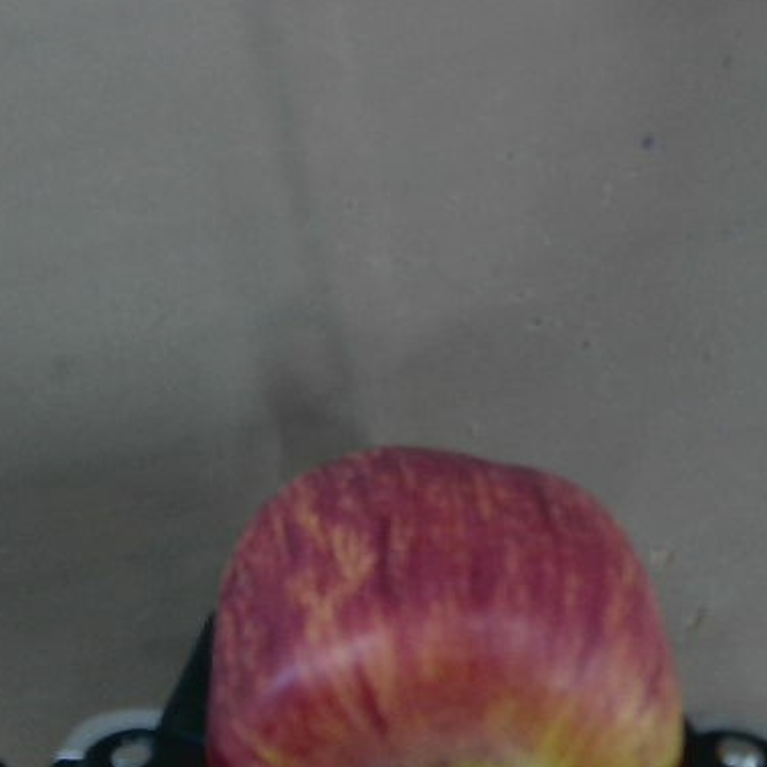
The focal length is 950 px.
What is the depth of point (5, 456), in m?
0.18
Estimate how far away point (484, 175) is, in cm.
16.8
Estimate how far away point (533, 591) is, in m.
0.11
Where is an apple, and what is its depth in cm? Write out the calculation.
Pixel: (442, 666)
Opposite edges: (213, 645), (668, 645)
Apparent size = 668 - 213 = 455 px
Actual size: about 5.6 cm
Depth = focal length * actual size / apparent size = 950 * 5.6 / 455 = 11.7 cm
